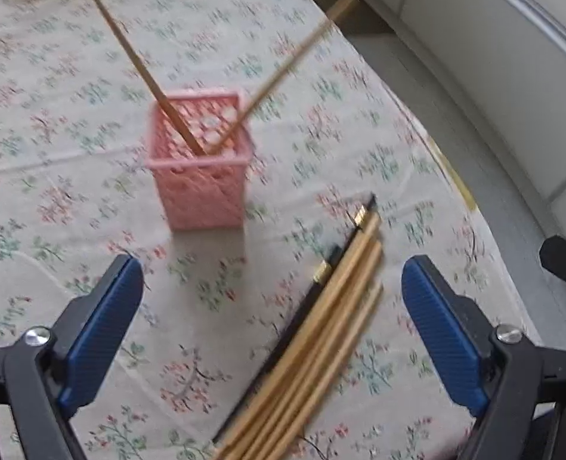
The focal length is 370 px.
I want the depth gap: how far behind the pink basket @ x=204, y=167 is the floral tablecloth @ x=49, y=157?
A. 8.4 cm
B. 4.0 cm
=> A. 8.4 cm
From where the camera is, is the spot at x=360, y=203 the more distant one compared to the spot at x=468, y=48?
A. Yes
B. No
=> B. No
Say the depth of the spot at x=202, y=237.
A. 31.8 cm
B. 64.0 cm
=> A. 31.8 cm
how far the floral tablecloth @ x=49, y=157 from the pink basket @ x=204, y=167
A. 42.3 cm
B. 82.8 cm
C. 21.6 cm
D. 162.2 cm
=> C. 21.6 cm
